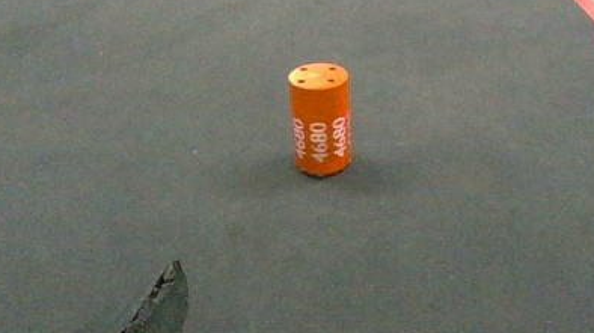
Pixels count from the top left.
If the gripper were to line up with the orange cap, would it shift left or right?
Left
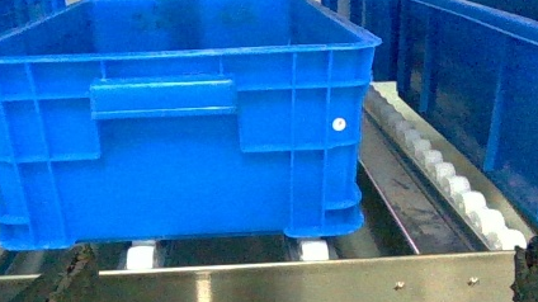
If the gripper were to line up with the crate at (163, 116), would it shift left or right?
Left
